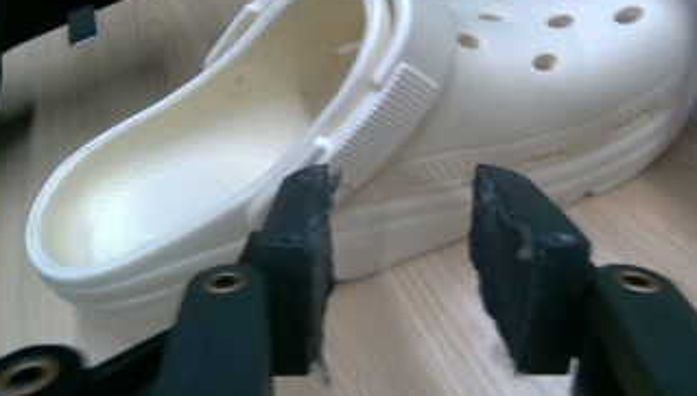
Work out how far the spot at x=363, y=272 is from the camera's viewpoint. Give it in inches.
7.3 inches

Estimate the extra distance from the camera to the spot at x=306, y=106 compared with the spot at x=162, y=259. Give it in inches.
1.3 inches

Which is at a greater distance from the camera, the spot at x=335, y=127 or the spot at x=527, y=272?
The spot at x=335, y=127

